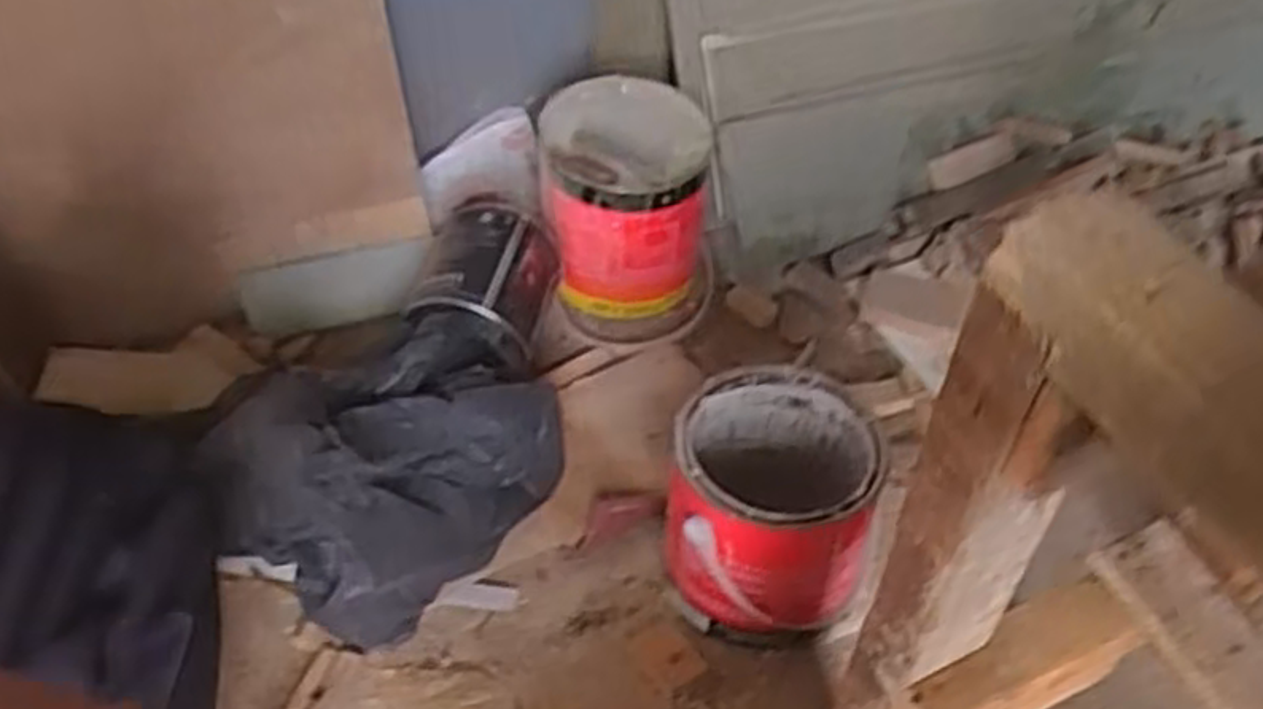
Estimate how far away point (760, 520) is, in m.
0.759
